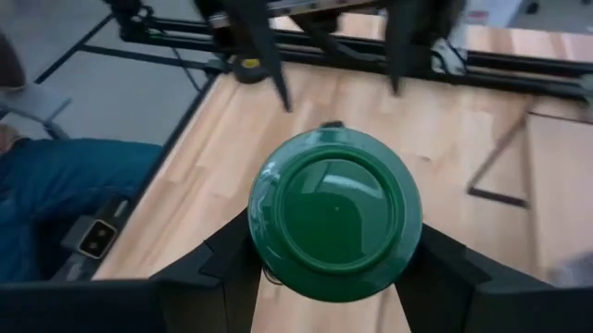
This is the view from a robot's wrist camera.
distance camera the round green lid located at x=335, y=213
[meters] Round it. 0.08 m
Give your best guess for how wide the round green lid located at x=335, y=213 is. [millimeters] 45 mm
